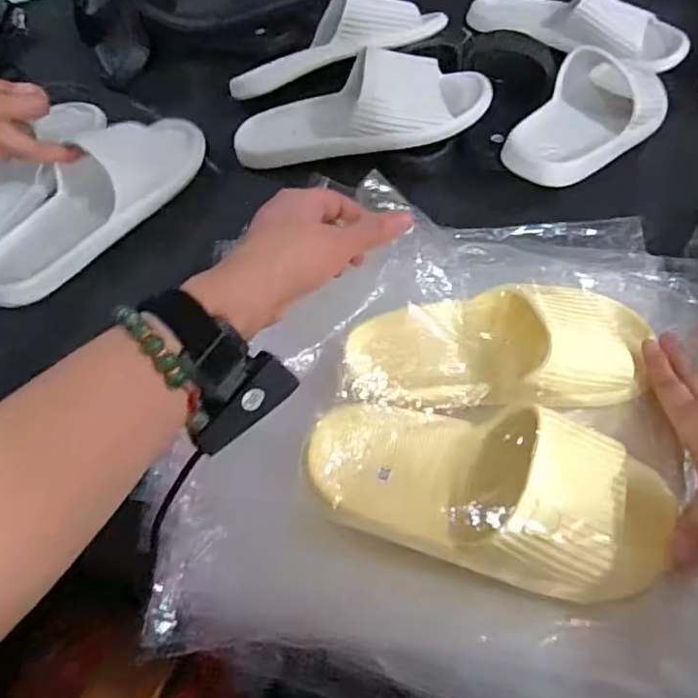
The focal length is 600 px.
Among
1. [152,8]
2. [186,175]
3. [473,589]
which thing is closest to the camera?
[473,589]

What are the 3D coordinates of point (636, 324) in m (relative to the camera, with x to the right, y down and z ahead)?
(0.239, -0.020, 0.474)

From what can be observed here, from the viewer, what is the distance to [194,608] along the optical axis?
0.385 metres

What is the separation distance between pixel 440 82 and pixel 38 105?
16.36 inches

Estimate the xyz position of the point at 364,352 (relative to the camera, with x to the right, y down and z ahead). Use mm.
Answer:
(14, 2, 469)

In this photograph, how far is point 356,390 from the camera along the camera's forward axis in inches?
15.73

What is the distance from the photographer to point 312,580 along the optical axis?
0.412m

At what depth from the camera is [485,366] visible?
450 millimetres

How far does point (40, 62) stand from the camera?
0.807 m

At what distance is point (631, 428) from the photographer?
436mm

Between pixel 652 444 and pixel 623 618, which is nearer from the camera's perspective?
pixel 623 618

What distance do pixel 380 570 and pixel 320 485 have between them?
0.265 ft

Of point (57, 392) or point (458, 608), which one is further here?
point (458, 608)

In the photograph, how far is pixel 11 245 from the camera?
23.81 inches

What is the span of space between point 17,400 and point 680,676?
1.282 ft

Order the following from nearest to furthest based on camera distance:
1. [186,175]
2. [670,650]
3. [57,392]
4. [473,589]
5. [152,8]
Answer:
[57,392], [670,650], [473,589], [186,175], [152,8]

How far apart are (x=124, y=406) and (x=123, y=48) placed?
2.002 feet

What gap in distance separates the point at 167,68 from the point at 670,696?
809 mm

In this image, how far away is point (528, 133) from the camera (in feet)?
1.930

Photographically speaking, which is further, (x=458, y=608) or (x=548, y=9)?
(x=548, y=9)

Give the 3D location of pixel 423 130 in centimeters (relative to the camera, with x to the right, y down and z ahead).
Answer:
(8.1, -23.5, 61.9)

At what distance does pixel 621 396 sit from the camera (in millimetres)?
431

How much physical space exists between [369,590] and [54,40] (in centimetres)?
83.3
